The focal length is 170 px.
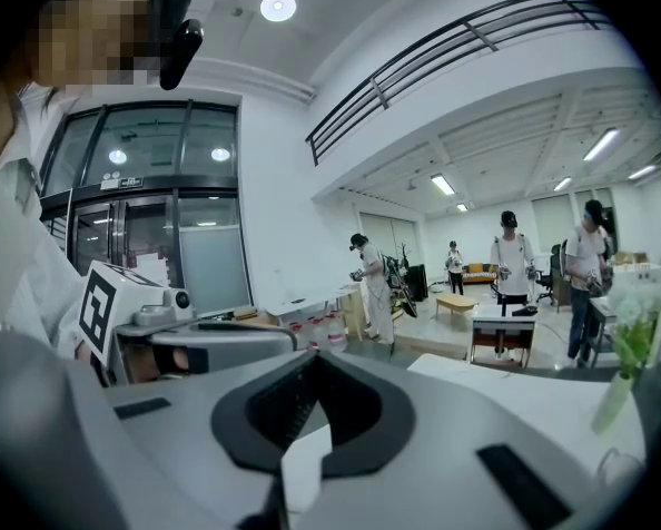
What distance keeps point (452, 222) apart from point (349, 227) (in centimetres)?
382.9

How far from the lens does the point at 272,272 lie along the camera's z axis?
7.324 feet

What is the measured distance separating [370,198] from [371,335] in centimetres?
305.7

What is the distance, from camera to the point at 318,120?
269.1 centimetres

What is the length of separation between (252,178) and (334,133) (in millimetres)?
1510

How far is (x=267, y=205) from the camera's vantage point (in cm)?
225.4

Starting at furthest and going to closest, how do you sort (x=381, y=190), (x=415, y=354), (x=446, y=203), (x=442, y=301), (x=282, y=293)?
1. (x=446, y=203)
2. (x=381, y=190)
3. (x=442, y=301)
4. (x=282, y=293)
5. (x=415, y=354)

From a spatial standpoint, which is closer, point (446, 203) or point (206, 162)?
point (206, 162)

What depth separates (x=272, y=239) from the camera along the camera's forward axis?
2.266 meters

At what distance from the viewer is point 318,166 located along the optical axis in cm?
244.8

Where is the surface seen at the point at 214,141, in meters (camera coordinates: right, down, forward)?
(-1.889, -2.070, 2.062)

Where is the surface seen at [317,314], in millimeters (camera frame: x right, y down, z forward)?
(-173, 679, 2233)

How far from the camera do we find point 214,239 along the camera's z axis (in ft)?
6.695

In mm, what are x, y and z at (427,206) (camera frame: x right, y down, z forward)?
(3051, -1834, 4754)

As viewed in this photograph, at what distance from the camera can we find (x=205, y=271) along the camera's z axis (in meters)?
1.940

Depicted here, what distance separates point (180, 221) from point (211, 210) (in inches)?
18.23

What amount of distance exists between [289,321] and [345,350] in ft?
2.781

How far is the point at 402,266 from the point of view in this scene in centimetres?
429.4

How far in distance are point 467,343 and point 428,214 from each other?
4.471 metres

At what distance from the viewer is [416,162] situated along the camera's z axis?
2.369m

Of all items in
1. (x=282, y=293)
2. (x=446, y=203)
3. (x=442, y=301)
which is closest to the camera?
(x=282, y=293)

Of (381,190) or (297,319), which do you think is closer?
(297,319)

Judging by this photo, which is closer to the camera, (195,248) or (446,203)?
(195,248)
